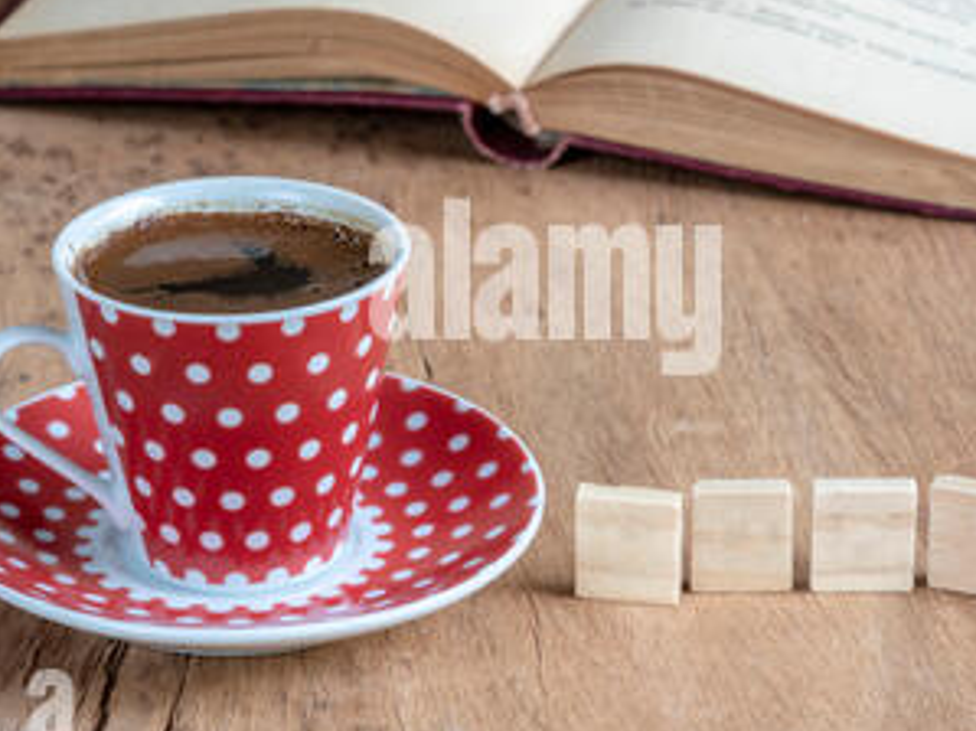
<question>Quick one: depth of the polka dot saucer at 373,579?</question>
<answer>About 59.9 cm.</answer>
<question>What is the real-world size of the black coffee at 230,262 at its longest?</question>
<answer>About 5.5 cm.</answer>
